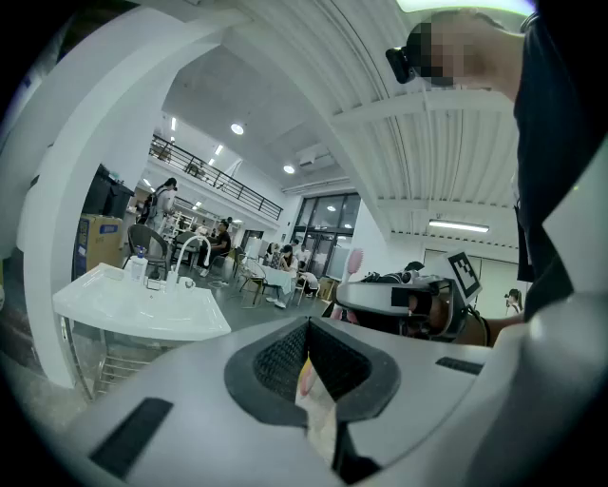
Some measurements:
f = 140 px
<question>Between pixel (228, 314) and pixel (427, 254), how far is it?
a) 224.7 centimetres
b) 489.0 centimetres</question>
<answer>b) 489.0 centimetres</answer>
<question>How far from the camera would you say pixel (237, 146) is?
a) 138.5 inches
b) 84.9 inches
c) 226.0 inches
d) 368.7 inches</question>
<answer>c) 226.0 inches</answer>
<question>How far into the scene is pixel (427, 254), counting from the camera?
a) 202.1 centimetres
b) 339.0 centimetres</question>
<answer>b) 339.0 centimetres</answer>
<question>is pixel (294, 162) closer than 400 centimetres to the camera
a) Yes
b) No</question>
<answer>b) No</answer>
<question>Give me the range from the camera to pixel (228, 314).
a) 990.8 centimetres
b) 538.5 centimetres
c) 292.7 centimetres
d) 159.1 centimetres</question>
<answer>d) 159.1 centimetres</answer>
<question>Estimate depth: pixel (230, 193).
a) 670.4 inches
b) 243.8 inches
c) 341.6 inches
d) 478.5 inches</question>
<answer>b) 243.8 inches</answer>
